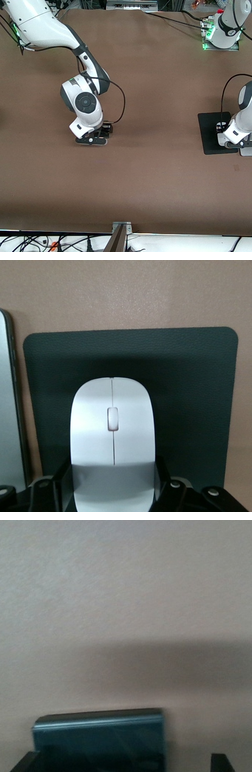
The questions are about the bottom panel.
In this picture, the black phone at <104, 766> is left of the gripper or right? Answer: left
